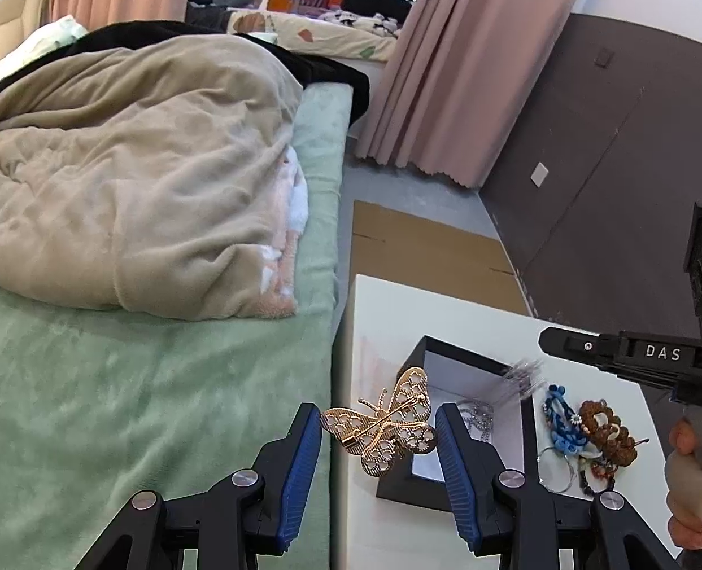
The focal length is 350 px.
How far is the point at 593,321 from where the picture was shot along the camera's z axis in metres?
0.861

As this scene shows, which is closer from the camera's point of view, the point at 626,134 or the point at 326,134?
the point at 326,134

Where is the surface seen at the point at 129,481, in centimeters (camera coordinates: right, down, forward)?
(-15.4, 12.6, 17.1)

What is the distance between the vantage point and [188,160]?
348mm

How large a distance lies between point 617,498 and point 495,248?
149.6 centimetres

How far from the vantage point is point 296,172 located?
1.625ft

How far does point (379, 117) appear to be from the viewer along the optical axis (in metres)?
1.445

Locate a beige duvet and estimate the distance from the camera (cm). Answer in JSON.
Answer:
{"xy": [120, 184], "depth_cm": 28.2}

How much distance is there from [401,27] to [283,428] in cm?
169.2

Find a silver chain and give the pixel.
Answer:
(478, 416)

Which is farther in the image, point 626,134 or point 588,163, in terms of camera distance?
point 588,163

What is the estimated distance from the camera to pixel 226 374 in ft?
0.860

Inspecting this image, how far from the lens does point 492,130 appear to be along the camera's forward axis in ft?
4.730

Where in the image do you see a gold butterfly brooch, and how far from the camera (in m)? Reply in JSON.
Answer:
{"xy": [385, 430], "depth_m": 0.110}

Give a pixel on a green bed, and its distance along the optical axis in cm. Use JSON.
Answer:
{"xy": [91, 382], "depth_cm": 21.5}

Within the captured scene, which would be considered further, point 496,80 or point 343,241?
point 496,80

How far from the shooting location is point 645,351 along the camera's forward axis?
119mm

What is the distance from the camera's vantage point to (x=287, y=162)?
0.496m

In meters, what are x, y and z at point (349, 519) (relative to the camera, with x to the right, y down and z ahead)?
(-0.004, 0.159, 0.199)

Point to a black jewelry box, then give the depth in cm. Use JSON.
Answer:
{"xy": [402, 486], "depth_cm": 19.1}

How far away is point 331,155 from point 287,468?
0.617 m

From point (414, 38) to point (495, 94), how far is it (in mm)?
452
